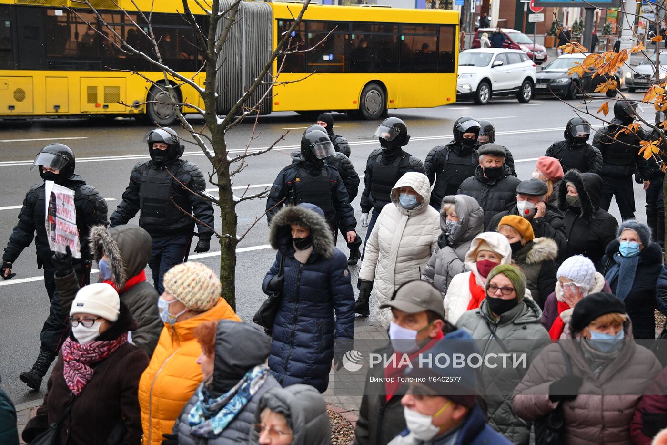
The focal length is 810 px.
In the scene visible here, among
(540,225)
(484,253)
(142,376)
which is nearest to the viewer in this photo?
(142,376)

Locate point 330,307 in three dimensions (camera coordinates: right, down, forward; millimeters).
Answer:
(-21, 562, 5344)

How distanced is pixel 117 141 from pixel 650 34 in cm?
1290

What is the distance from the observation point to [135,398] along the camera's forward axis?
4.07m

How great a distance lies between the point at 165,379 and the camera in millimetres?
3998

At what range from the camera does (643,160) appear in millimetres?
10688

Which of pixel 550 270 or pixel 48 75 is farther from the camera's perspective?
pixel 48 75

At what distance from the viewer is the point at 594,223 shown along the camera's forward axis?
719 cm

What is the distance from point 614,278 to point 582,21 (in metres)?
57.1

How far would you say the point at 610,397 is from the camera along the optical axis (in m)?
3.85

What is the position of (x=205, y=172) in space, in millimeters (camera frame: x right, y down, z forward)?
(-2371, -915, 14898)

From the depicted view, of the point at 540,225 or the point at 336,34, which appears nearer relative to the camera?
the point at 540,225

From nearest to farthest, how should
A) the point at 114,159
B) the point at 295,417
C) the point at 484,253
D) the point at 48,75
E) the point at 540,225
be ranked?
the point at 295,417
the point at 484,253
the point at 540,225
the point at 114,159
the point at 48,75

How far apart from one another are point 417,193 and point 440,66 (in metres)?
19.2

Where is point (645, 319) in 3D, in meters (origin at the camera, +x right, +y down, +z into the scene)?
(2.34, 0.73, 6.06)

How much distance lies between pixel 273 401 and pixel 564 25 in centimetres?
6275

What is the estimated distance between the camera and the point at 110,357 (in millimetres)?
4117

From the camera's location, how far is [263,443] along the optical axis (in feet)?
10.5

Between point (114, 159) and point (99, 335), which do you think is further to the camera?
point (114, 159)

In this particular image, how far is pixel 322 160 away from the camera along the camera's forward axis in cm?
812

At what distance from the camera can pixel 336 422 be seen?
5.70 meters

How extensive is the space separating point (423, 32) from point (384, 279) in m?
18.8

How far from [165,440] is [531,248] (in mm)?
3033
